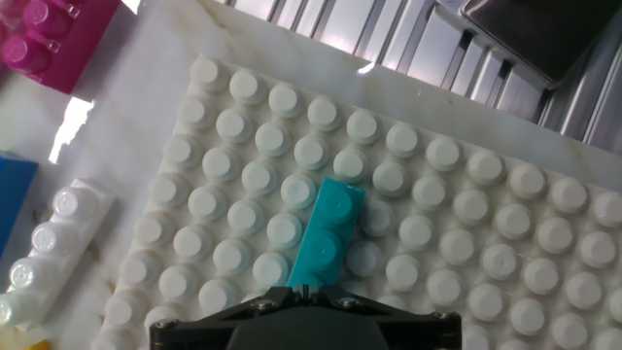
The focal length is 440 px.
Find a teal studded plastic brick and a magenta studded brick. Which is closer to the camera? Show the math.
Teal studded plastic brick: at (327, 236), depth ≈ 30.2 cm
Magenta studded brick: at (49, 39), depth ≈ 34.1 cm
Comparison: 30.2 < 34.1
Closer: teal studded plastic brick
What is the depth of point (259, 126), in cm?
34.7
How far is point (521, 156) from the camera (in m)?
0.370
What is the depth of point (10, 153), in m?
0.380
